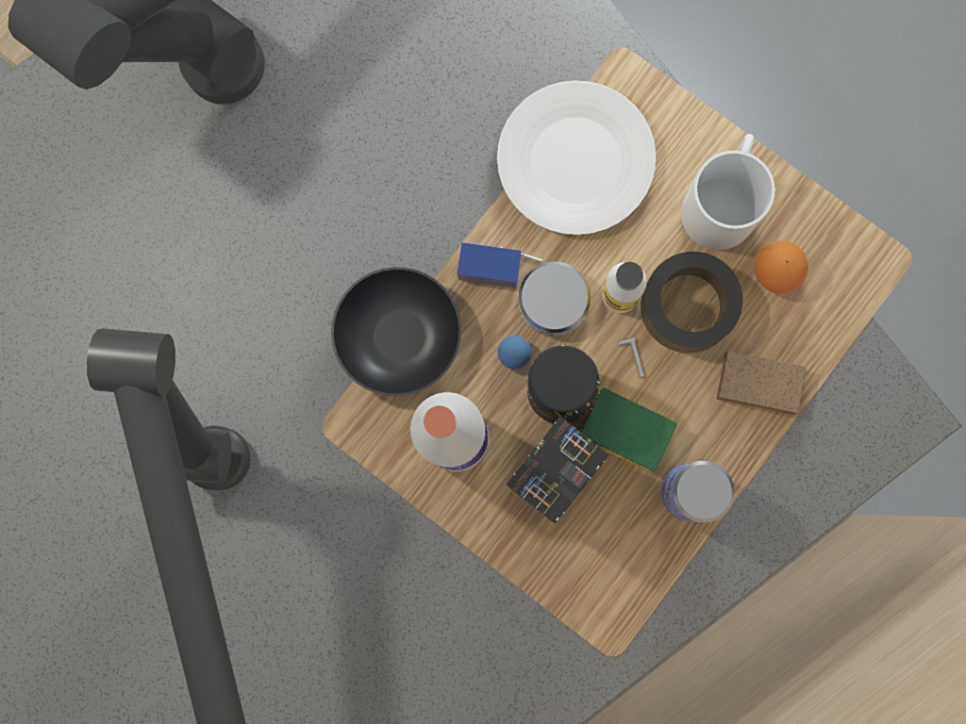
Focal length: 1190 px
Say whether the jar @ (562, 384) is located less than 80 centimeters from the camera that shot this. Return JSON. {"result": false}
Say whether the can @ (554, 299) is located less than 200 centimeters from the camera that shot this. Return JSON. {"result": true}
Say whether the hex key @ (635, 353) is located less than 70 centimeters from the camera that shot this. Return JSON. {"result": false}
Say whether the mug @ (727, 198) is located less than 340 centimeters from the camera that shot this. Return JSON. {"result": true}
